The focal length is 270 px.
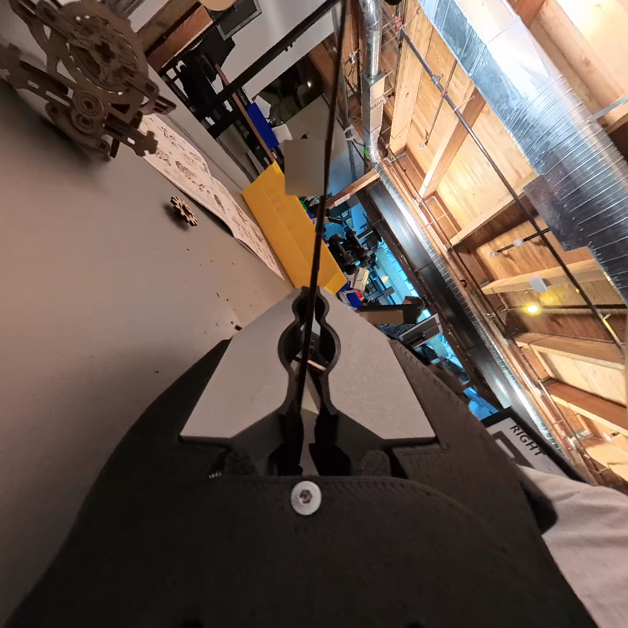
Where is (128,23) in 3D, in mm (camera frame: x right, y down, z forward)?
(-106, -167, 152)

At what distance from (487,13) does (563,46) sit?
100.5 cm

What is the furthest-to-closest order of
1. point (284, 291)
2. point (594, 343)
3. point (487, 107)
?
1. point (594, 343)
2. point (487, 107)
3. point (284, 291)

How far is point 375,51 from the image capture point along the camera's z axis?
367.9cm

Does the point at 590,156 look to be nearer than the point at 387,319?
No

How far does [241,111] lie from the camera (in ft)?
7.06

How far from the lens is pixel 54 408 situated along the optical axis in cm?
8.7

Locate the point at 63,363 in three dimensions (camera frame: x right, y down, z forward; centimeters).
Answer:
(-9.1, 1.8, 9.6)

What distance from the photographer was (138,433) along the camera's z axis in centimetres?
6.6

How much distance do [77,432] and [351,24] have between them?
21.149 ft

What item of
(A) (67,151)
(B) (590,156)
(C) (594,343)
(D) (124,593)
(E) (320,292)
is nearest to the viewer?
(D) (124,593)

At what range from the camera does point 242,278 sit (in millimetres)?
309

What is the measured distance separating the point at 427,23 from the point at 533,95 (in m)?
2.52

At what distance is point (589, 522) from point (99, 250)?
1.653 feet

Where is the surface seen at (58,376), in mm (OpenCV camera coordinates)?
(-89, 22, 93)

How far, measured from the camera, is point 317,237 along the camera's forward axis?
149 millimetres

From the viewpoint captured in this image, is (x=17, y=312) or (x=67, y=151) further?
(x=67, y=151)

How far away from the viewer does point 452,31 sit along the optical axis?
2.23 meters

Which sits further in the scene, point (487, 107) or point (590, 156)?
point (487, 107)

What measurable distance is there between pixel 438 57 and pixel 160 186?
5.25m

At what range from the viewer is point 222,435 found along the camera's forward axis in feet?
0.21

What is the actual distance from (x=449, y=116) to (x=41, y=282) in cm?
553.8

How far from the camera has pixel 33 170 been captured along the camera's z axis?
129 millimetres
